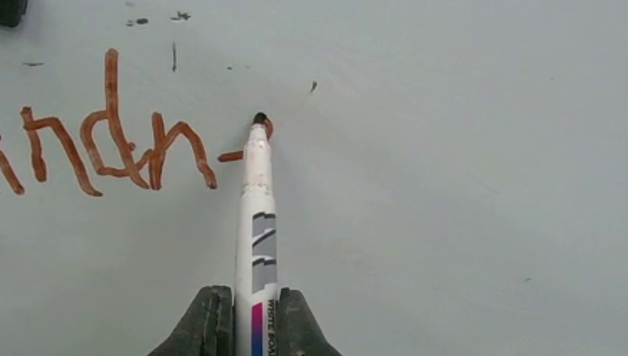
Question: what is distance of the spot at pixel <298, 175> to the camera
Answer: 0.200 metres.

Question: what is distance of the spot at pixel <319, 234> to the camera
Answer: 0.213 metres.

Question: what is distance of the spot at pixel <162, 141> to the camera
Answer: 0.189 metres.

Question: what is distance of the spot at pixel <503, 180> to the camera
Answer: 0.208 metres.

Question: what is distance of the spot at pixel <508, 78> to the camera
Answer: 0.189 metres.

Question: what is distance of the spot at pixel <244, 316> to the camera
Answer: 0.133 metres.

